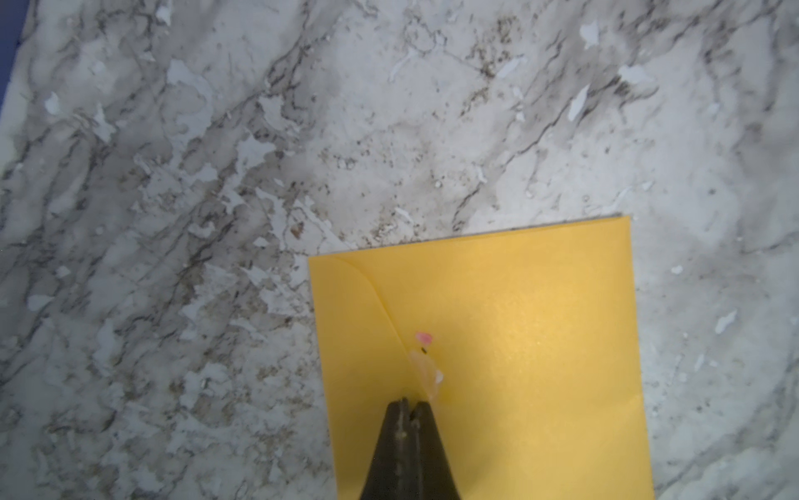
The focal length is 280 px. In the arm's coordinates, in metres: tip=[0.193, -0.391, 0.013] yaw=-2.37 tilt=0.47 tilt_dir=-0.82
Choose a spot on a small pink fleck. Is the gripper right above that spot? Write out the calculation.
Small pink fleck: at (423, 336)
Where the gripper would land: (403, 411)
Offset right in the picture ≈ 0.007 m
Offset up in the picture ≈ 0.026 m
Picture right, in the arm's axes = (cos(yaw), sin(yaw)) = (cos(-2.37), sin(-2.37)) = (-0.717, -0.697)
Picture up, in the arm's axes = (-sin(yaw), cos(yaw)) = (0.697, -0.717)
Move = offset right × picture right + offset up × picture up = 0.007 × (-0.717, -0.697) + 0.026 × (0.697, -0.717) = (0.013, -0.024) m
New position = tip + move = (0.193, -0.391) + (0.013, -0.024) = (0.206, -0.415) m
Distance to move = √(0.013² + (-0.024)²) = 0.027 m
Lined up (within 0.02 m)? 0.027 ≥ 0.02, so no
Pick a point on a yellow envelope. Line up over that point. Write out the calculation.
Yellow envelope: at (519, 325)
Where the gripper would land: (403, 411)
Offset right in the picture ≈ 0.039 m
Offset up in the picture ≈ 0.029 m
Picture right, in the arm's axes = (cos(yaw), sin(yaw)) = (cos(-2.37), sin(-2.37)) = (-0.717, -0.697)
Picture up, in the arm's axes = (-sin(yaw), cos(yaw)) = (0.697, -0.717)
Move = offset right × picture right + offset up × picture up = 0.039 × (-0.717, -0.697) + 0.029 × (0.697, -0.717) = (-0.008, -0.048) m
New position = tip + move = (0.193, -0.391) + (-0.008, -0.048) = (0.185, -0.439) m
Distance to move = √((-0.008)² + (-0.048)²) = 0.049 m
Already lined up (within 0.02 m)? 0.049 ≥ 0.02, so no
